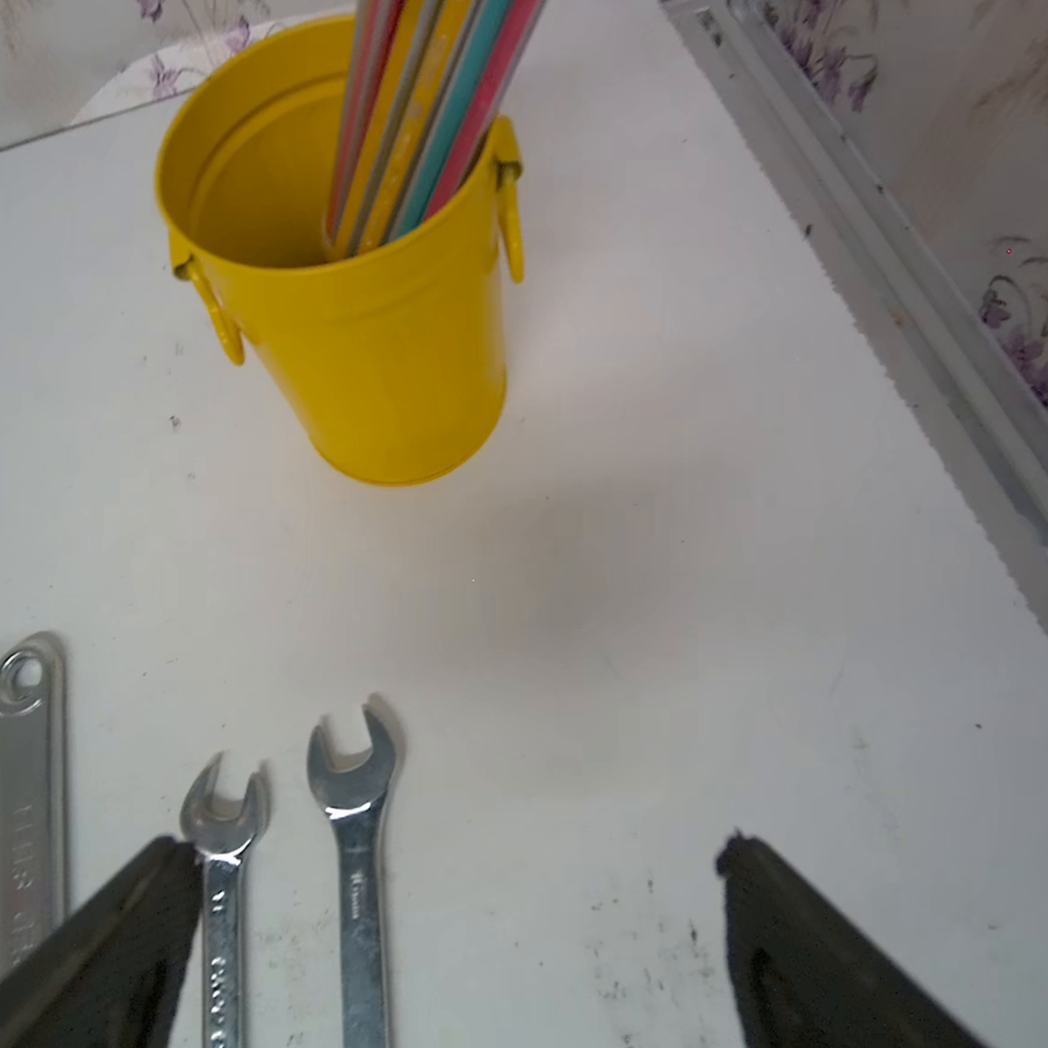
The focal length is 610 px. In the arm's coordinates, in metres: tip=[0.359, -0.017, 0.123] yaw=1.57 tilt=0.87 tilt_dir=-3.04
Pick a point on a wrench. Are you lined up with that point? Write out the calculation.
Wrench: pixel (350, 793)
Going straight down, the gripper lands at: (485, 835)
Error right in the picture ≈ -0.047 m
Error up in the picture ≈ 0.012 m
Picture right, in the arm's axes = (cos(yaw), sin(yaw)) = (cos(1.57), sin(1.57)) = (0.001, 1.000)
Picture up, in the arm's axes = (-sin(yaw), cos(yaw)) = (-1.000, 0.001)
Move = error right · picture right + error up · picture up = -0.047 · (0.001, 1.000) + 0.012 · (-1.000, 0.001) = (-0.012, -0.047) m
Target = tip + move = (0.359, -0.017) + (-0.012, -0.047) = (0.347, -0.064) m
Distance to move = √((-0.012)² + (-0.047)²) = 0.049 m
Lined up (within 0.02 m)? 0.049 ≥ 0.02, so no
